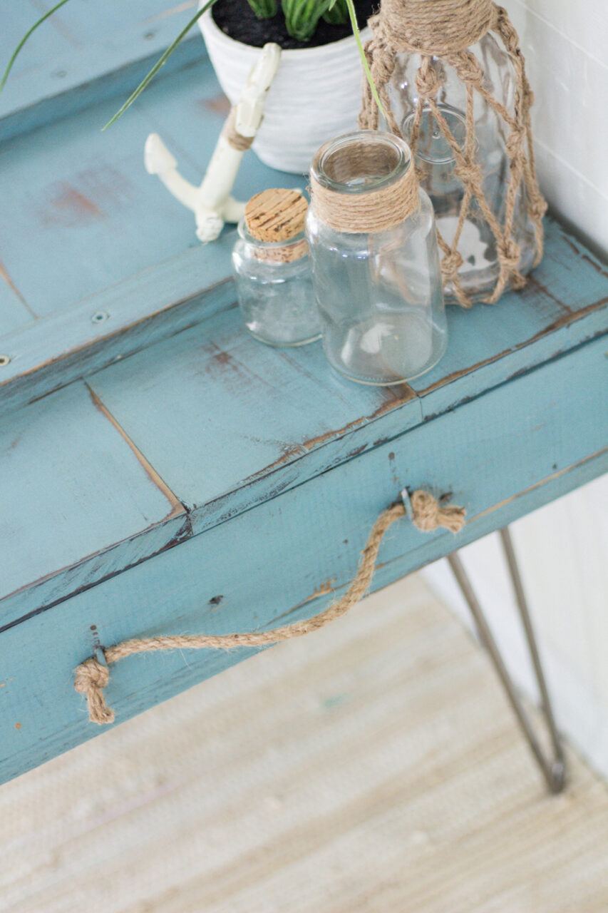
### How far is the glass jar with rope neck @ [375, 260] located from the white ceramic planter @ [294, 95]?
I get 12.2 cm.

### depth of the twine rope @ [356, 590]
Close to 73.7 cm.

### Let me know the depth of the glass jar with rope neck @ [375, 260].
Looks like 70.4 cm.

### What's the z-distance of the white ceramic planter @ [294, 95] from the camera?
Estimated at 76.5 cm.

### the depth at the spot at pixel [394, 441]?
73.3 cm or so.

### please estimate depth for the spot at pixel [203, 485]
The depth is 70.4 cm.

